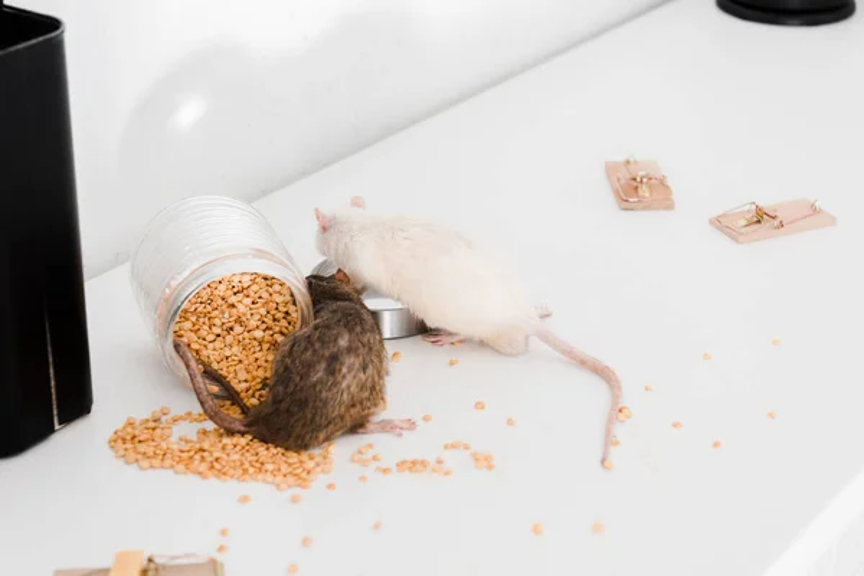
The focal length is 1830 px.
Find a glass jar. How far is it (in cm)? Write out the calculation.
Position in the image: (205, 261)
Edge pixels: (133, 288), (277, 236)
Span in pixels = sqrt((277 - 133)**2 + (288 - 236)**2) = 153 px
True span ~ 10.3 cm
Depth = focal length * true span / span in pixels = 1830 * 10.3 / 153 = 123.2 cm
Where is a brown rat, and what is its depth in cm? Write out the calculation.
Position in the image: (313, 376)
Edge pixels: (218, 425), (382, 339)
Span in pixels = sqrt((382 - 218)**2 + (425 - 339)**2) = 185 px
True span ~ 12.1 cm
Depth = focal length * true span / span in pixels = 1830 * 12.1 / 185 = 119.7 cm
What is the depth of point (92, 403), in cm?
124.3
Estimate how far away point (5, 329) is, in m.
1.13
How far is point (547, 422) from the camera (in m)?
1.24
